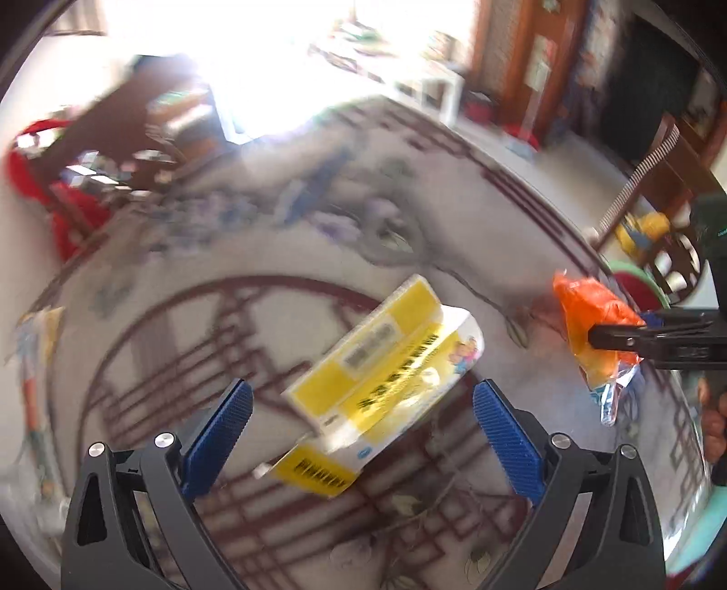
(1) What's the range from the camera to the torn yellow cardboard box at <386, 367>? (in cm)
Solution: 17 cm
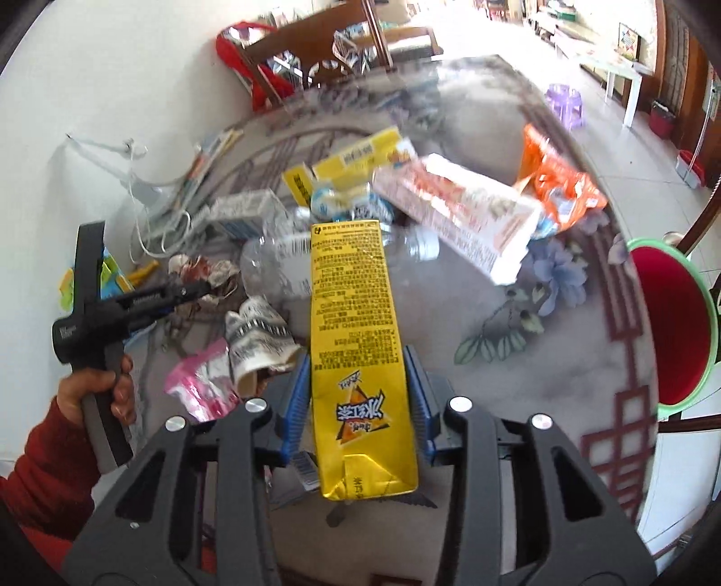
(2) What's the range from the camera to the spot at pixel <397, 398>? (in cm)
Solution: 9 cm
